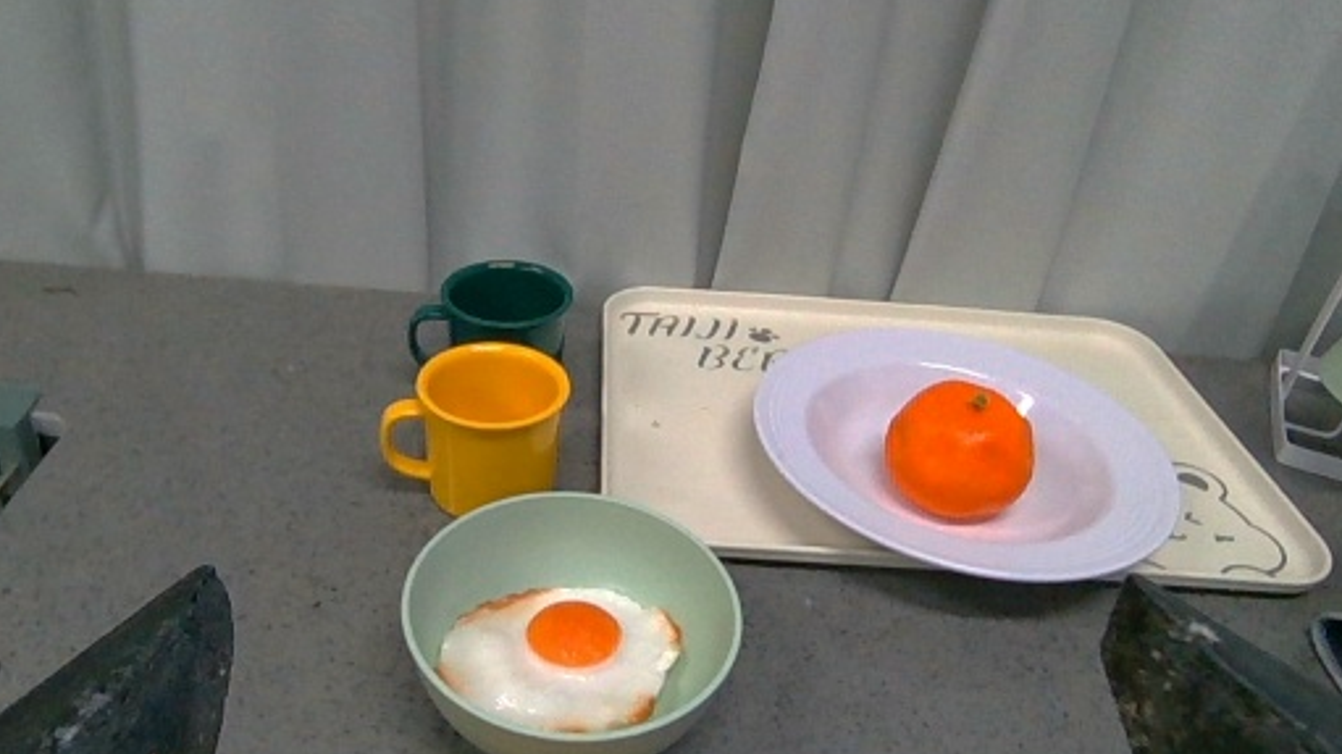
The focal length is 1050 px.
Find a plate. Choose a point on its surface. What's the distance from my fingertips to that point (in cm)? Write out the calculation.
Where the fingertips would meet: pixel (668, 605), depth: about 10.2 cm
Plate: pixel (1099, 505), depth: about 56.3 cm
Forward = object depth - fingertip depth = 56.3 - 10.2 = 46.1 cm
Right of the fingertips: about 27.9 cm
Down from the fingertips: about 3.1 cm
Straight-line distance = sqrt(forward^2 + right^2 + down^2) = sqrt(46.1^2 + 27.9^2 + 3.1^2) = 54.0 cm
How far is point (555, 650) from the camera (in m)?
0.427
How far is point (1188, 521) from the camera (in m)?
0.566
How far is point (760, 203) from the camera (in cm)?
68.9
